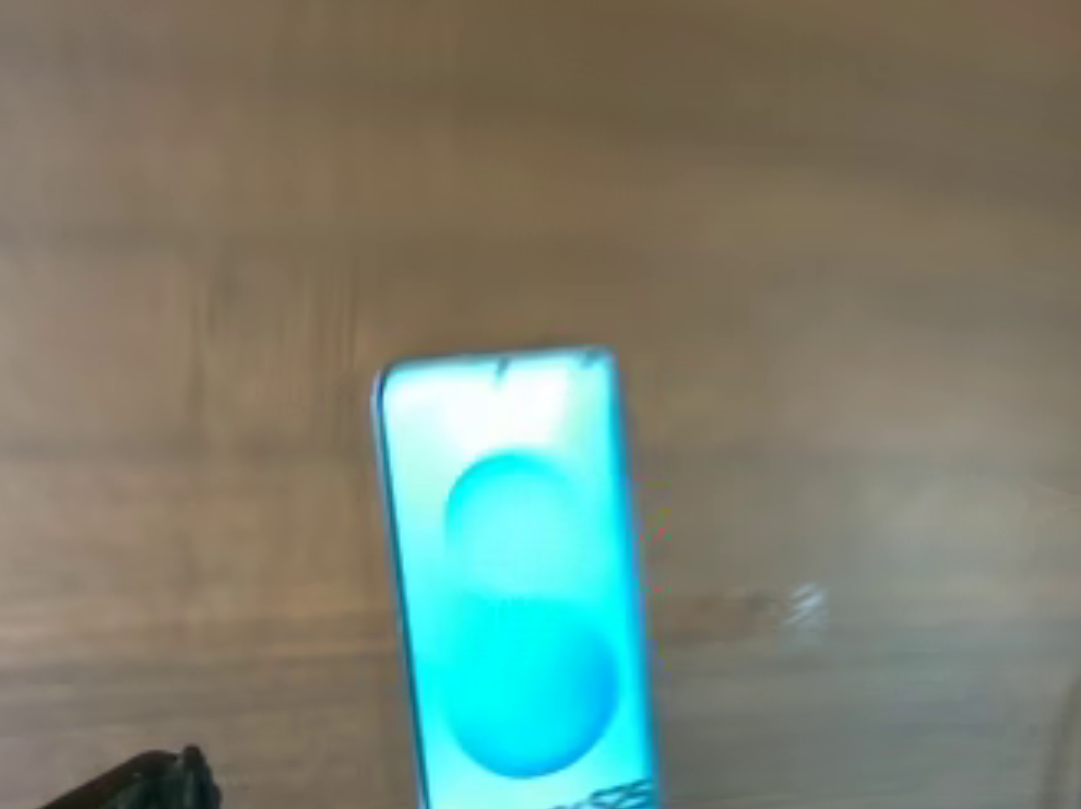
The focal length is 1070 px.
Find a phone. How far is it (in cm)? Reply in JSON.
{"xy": [499, 420], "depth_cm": 29.9}
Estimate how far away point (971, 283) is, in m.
0.375
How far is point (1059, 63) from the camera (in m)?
0.393
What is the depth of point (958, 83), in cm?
37.3
